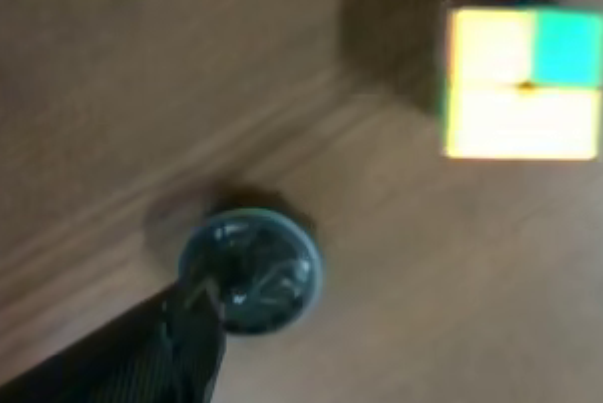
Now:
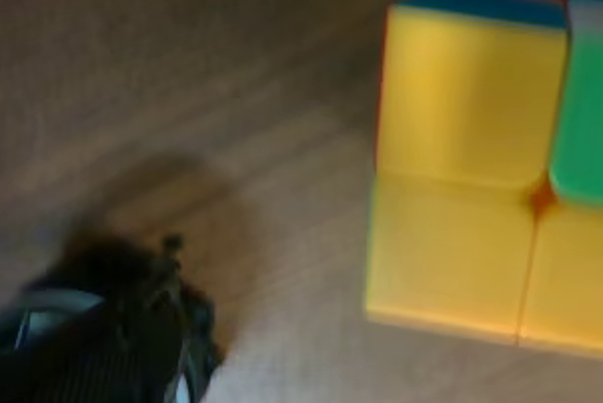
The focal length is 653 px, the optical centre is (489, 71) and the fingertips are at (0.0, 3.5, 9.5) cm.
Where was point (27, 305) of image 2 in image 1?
[216, 221]
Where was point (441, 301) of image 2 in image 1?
[485, 143]
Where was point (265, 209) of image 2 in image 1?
[349, 152]
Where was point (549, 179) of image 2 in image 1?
[529, 77]
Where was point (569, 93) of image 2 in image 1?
[534, 37]
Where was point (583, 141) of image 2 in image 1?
[543, 57]
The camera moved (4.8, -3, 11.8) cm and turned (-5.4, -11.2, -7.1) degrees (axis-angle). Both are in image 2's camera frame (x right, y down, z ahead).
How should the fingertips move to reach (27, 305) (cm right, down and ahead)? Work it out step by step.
Match in image 1: (216, 221)
Lens distortion: small
With the camera's turn undone = (216, 221) rotated by (5.4, 11.2, 7.1) degrees = (348, 126)
Shift in x = 348 - 27 = 321 px
Pixels from centre = 348 - 489 = -141 px
Depth = (focal length * move right - pixels from centre * move ahead) / shift = (653 * 4.8 - (-141) * 11.8) / 321 = (3134.4 - (-1663.8)) / 321 = 4798.2 / 321 = 14.9 cm
Right of the camera: about -10.7 cm
Down from the camera: about 5.4 cm
From the fingertips = (right, down, depth) - fingertips = (-10.7, 5.4, 14.9) - (0.0, 3.5, 9.5) = (-10.7, 1.9, 5.4) cm
Between the fingers? no
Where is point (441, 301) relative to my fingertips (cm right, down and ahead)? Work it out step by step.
Match in image 1: (485, 143)
Lens distortion: small
With the camera's turn undone = (485, 143) rotated by (5.4, 11.2, 7.1) degrees = (608, 89)
Shift in y = 89 - 301 = -212 px
Pixels from centre = 89 - 71 = 18 px
Depth = (focal length * move down - pixels from centre * move ahead) / shift = (653 * (-3) - 18 * 11.8) / (-212) = (-1959 - 212.4) / (-212) = -2171.4 / (-212) = 10.2 cm
Right of the camera = (x - centre x) * depth / focal length = (441 - 489) * 10.2 / 653 = -0.7 cm
Down from the camera = (y - centre y) * depth / focal length = (301 - 71) * 10.2 / 653 = 3.6 cm
From the fingertips = (right, down, depth) - fingertips = (-0.7, 3.6, 10.2) - (0.0, 3.5, 9.5) = (-0.7, 0.1, 0.7) cm
Between the fingers? maybe
